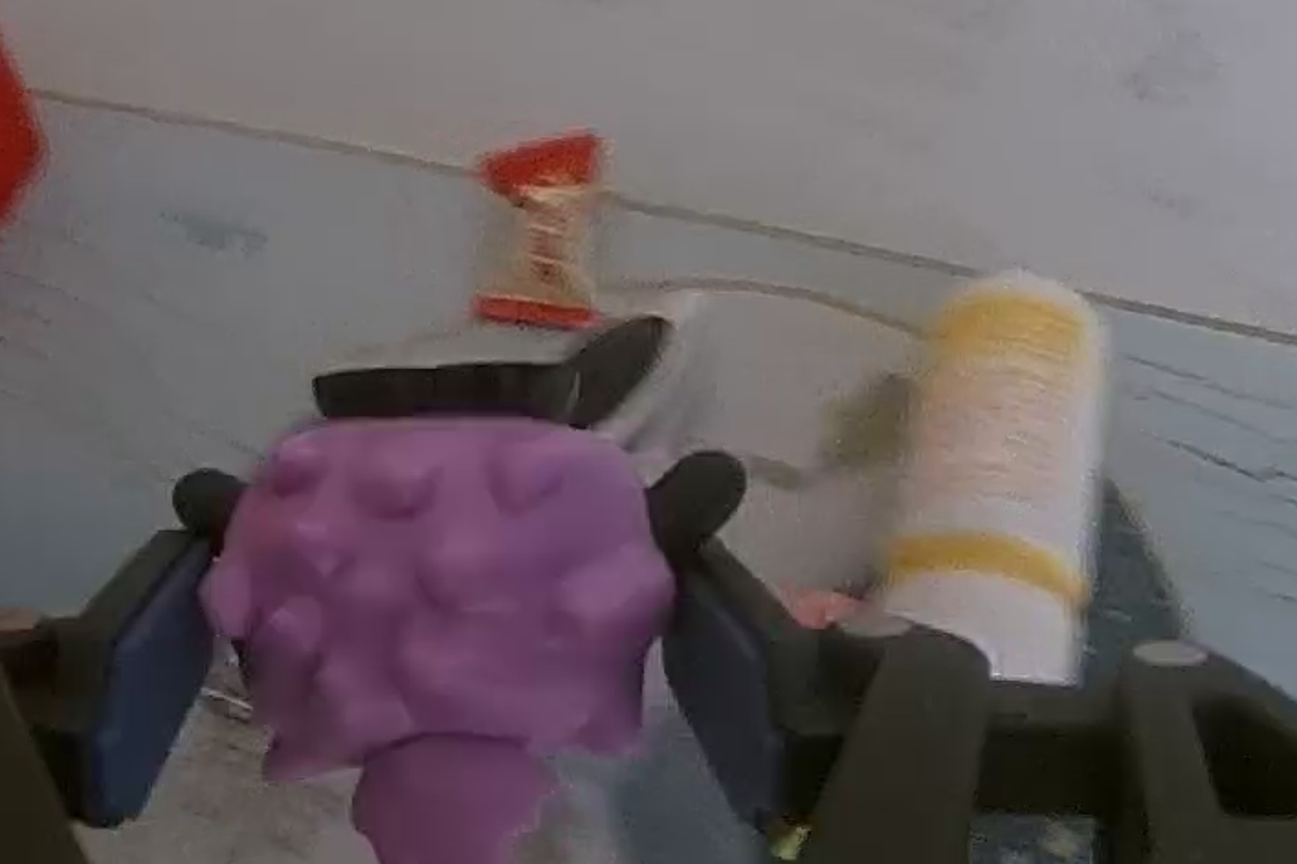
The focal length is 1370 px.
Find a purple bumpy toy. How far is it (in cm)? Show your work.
Location: (444, 608)
Opposite edges: (206, 576), (642, 691)
Apparent size = sqrt((642 - 206)^2 + (691 - 576)^2) = 451 px
True size ≈ 4.2 cm
Depth = focal length * true size / apparent size = 1370 * 4.2 / 451 = 12.8 cm
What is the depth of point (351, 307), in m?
0.380
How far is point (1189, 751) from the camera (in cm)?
7.1
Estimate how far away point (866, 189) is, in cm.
38.3
